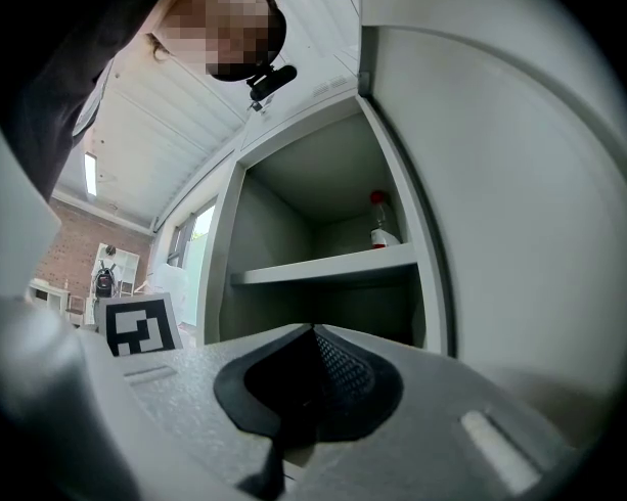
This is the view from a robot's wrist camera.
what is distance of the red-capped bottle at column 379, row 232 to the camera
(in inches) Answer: 13.2 inches
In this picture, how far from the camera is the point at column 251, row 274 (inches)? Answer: 9.1 inches
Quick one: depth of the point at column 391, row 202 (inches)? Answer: 15.3 inches
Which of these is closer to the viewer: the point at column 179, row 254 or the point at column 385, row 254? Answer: The point at column 385, row 254
